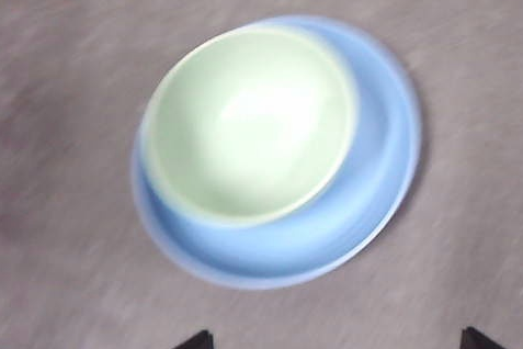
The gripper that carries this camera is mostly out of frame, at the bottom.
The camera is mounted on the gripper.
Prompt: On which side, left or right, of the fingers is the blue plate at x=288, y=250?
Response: left

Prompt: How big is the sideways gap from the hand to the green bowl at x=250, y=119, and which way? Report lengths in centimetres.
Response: 6.6 centimetres left

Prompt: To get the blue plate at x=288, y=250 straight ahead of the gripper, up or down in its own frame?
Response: down

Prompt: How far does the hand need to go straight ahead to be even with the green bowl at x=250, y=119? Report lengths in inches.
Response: approximately 11.2 inches

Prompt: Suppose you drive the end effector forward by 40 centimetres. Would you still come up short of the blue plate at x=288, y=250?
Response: no

